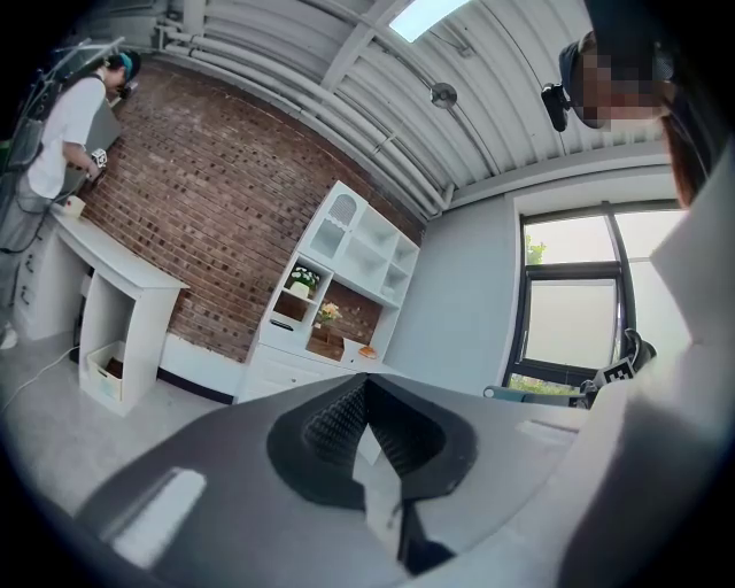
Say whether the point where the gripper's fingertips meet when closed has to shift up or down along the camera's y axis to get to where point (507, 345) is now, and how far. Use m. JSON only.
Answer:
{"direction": "down", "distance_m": 0.357}

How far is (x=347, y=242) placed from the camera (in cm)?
124.6

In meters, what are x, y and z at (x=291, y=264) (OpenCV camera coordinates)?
(-0.484, -0.162, 1.047)

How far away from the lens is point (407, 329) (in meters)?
1.825

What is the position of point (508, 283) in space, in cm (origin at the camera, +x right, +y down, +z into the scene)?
(114.2, -5.6, 117.8)

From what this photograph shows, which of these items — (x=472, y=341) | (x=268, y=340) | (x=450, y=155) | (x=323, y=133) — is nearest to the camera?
(x=268, y=340)

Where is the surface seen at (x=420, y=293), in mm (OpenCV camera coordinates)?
(604, 38, 1897)

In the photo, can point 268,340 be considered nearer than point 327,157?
Yes

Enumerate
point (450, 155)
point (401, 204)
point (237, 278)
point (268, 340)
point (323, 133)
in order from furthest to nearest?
1. point (401, 204)
2. point (450, 155)
3. point (323, 133)
4. point (237, 278)
5. point (268, 340)

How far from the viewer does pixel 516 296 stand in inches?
46.55

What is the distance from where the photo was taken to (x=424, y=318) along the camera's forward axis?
1.711m

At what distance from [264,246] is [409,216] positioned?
1734mm

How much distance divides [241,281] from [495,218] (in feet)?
7.879

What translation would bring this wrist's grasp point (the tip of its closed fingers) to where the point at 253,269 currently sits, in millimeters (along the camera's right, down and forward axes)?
(-870, -211, 1063)

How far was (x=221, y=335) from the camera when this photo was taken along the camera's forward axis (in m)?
1.033

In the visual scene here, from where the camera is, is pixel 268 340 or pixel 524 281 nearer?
pixel 268 340

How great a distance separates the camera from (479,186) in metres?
1.635

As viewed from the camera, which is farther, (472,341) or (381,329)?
(381,329)

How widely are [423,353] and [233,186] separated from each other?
2.172 metres

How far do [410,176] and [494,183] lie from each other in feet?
3.118

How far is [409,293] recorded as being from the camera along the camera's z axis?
6.659ft

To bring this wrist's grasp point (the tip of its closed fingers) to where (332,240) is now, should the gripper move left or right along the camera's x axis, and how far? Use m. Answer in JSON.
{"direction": "left", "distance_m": 0.254}

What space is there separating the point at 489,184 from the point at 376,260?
1.585m

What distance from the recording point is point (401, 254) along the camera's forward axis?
1867mm

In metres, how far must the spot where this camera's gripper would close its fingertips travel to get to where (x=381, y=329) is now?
1.549

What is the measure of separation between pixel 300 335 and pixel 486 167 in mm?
2473

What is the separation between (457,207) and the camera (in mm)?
1995
